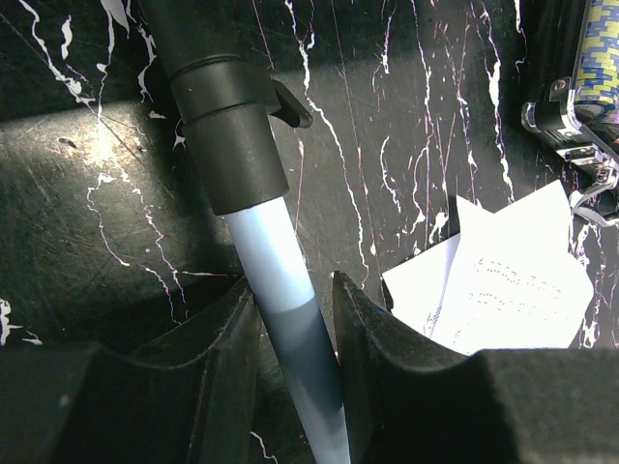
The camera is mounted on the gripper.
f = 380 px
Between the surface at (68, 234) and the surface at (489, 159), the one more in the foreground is the surface at (68, 234).
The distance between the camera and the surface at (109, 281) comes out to 12.5 cm.
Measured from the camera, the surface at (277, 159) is 11.5 cm away.
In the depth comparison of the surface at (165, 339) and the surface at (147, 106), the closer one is the surface at (165, 339).
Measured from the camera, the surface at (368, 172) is 18.6 cm away.
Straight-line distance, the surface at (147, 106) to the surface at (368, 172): 10.5 cm.
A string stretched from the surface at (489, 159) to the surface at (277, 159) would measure 18.7 cm.
